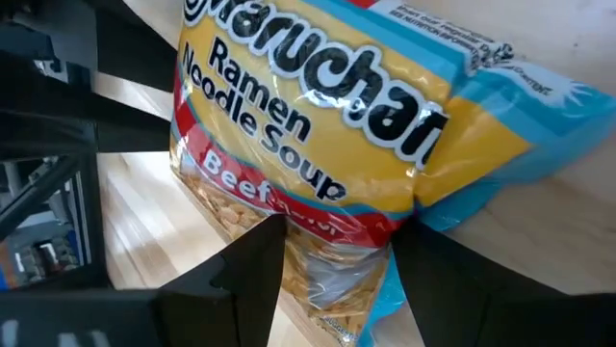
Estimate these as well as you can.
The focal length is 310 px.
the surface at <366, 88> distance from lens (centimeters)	7.6
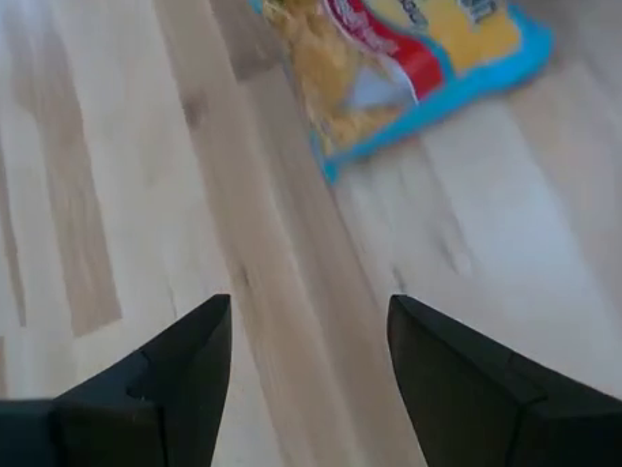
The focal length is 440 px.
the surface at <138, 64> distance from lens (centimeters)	32.1
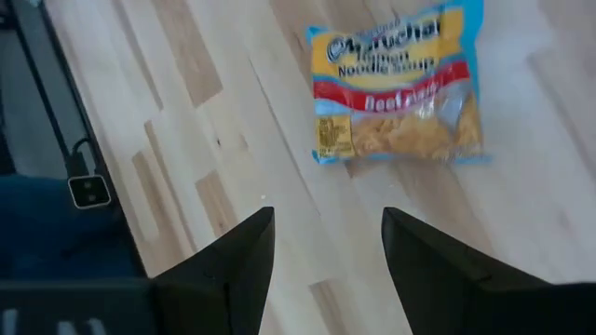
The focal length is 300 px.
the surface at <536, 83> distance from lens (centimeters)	21.0
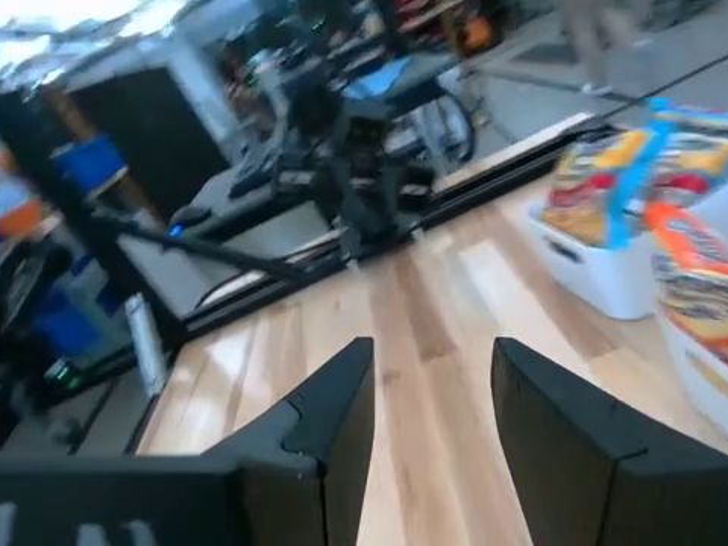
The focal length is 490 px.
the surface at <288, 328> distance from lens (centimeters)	67.9
